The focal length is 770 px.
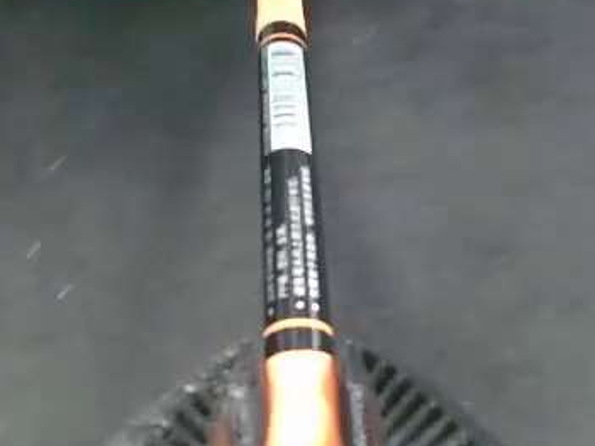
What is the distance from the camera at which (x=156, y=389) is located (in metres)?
0.219

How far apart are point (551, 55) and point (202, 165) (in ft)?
0.359

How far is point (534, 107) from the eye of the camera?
0.761ft

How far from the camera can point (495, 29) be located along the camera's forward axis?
0.224 meters

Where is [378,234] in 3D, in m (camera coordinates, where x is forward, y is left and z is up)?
(0.228, -0.024, -0.004)

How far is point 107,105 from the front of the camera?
7.87 inches

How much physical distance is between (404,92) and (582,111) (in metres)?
0.060

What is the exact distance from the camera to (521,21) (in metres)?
0.225

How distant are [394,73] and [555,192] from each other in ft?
0.219

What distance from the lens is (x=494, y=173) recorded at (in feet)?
0.768

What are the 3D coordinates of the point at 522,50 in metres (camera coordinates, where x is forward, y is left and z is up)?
(0.227, -0.067, 0.051)

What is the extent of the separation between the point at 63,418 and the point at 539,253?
5.97 inches

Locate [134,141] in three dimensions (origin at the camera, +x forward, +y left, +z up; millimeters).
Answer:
(204, 42, 21)

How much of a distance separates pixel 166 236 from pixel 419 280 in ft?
0.256

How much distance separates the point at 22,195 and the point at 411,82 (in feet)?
0.356

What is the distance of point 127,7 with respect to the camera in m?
0.197

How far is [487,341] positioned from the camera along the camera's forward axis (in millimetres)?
246

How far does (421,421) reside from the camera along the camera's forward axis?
4.29 inches
